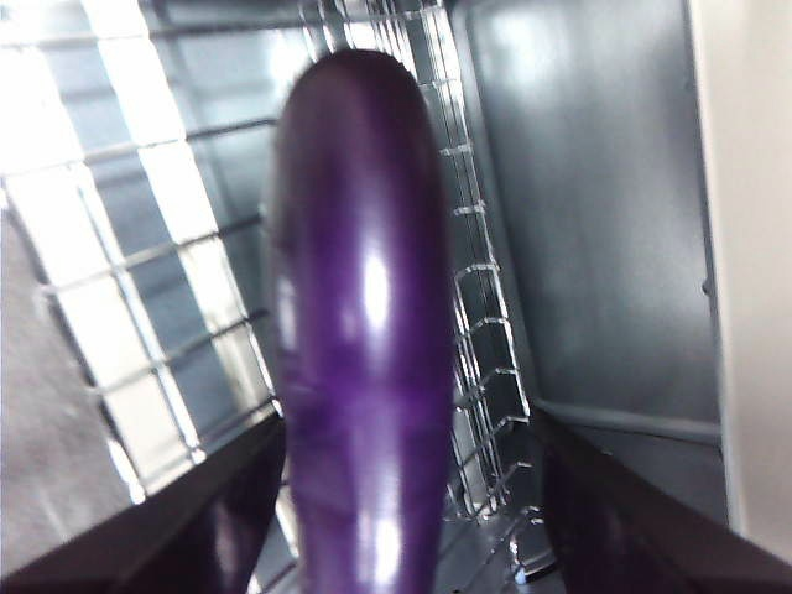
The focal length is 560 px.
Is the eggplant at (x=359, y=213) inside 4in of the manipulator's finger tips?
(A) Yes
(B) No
A
